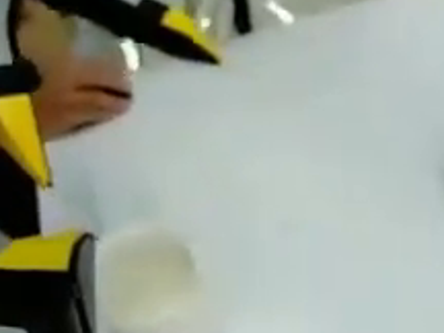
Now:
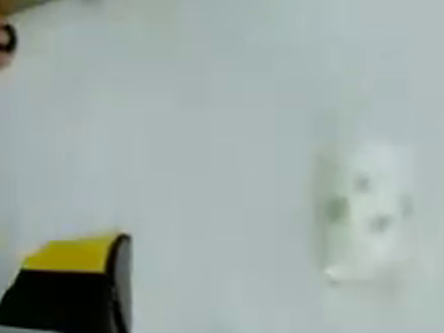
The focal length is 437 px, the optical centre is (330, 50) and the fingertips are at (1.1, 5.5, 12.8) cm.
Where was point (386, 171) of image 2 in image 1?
out of view
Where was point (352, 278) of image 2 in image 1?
out of view
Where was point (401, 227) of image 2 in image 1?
out of view
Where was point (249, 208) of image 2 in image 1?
[393, 194]
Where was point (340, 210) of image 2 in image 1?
out of view
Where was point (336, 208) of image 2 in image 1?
out of view
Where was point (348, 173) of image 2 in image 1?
out of view
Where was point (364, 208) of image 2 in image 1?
out of view
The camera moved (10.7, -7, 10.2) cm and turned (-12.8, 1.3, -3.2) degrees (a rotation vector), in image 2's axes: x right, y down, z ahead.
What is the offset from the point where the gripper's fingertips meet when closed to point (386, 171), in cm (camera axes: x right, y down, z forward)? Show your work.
Match in image 1: out of view, so can't triangulate
Depth by eye ≈ 27.0 cm
Right of the camera ≈ 3.6 cm
Down from the camera ≈ 7.7 cm
Offset = (right, down, depth) - fingertips = (3.6, 7.7, 27.0) - (1.1, 5.5, 12.8) = (2.5, 2.2, 14.2) cm
Between the fingers? no
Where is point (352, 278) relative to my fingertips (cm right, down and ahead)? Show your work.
Match in image 1: out of view, so can't triangulate
Depth by eye ≈ 27.0 cm
Right of the camera ≈ 1.5 cm
Down from the camera ≈ 15.7 cm
Offset = (right, down, depth) - fingertips = (1.5, 15.7, 27.0) - (1.1, 5.5, 12.8) = (0.4, 10.2, 14.2) cm
Between the fingers? no
